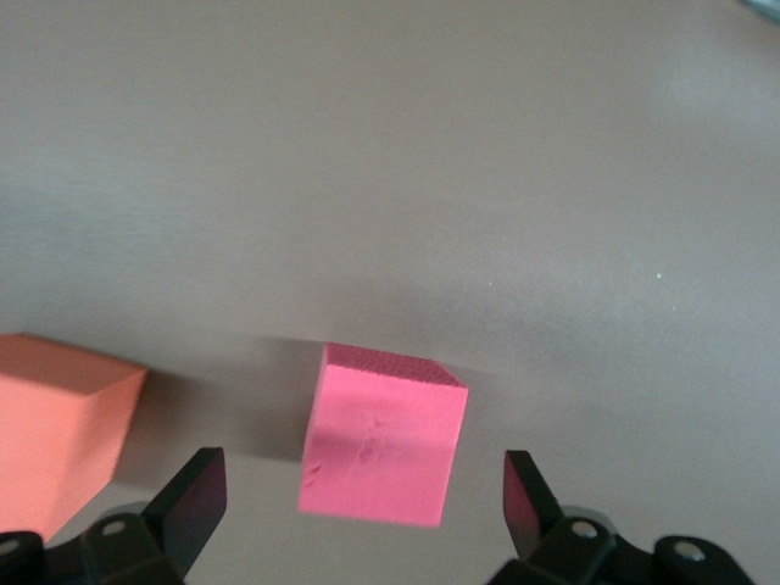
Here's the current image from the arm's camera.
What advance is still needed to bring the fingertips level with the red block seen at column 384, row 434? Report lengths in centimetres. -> I'd say 2.7 centimetres.
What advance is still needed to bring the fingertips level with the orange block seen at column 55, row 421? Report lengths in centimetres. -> I'd say 0.9 centimetres.
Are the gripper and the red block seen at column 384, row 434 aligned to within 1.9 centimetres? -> Yes
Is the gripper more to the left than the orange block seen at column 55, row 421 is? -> No
